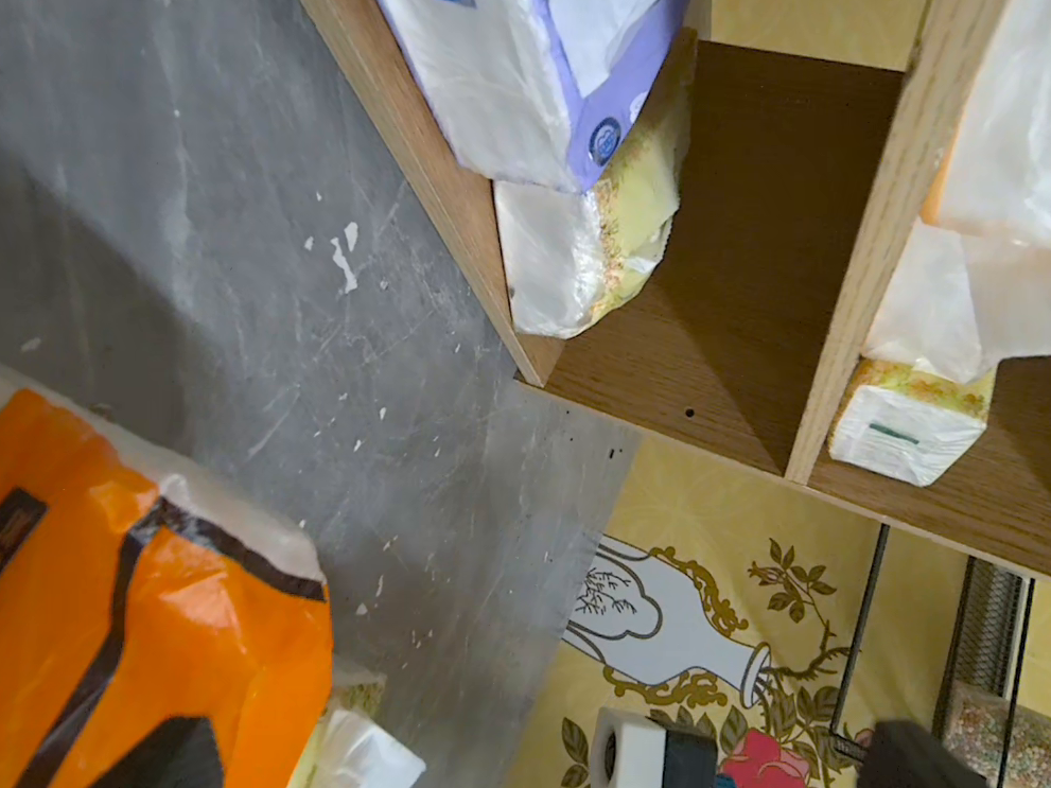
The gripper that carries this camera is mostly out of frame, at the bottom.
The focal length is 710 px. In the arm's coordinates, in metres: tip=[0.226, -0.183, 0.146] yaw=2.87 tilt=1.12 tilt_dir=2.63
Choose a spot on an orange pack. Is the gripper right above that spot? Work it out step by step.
Orange pack: at (81, 617)
Spot straight below the gripper: (180, 567)
Gap right in the picture ≈ -0.015 m
Gap up in the picture ≈ 0.005 m (as if seen from straight overhead; perspective puts the point's pixel below the landing spot)
Picture right, in the arm's axes = (cos(yaw), sin(yaw)) = (cos(2.87), sin(2.87)) = (-0.963, 0.268)
Picture up, in the arm's axes = (-sin(yaw), cos(yaw)) = (-0.268, -0.963)
Move = gap right × picture right + gap up × picture up = -0.015 × (-0.963, 0.268) + 0.005 × (-0.268, -0.963) = (0.013, -0.009) m
New position = tip + move = (0.226, -0.183) + (0.013, -0.009) = (0.239, -0.192) m
Distance to move = √(0.013² + (-0.009)²) = 0.016 m
Lined up (within 0.02 m)? 0.016 < 0.02, so yes
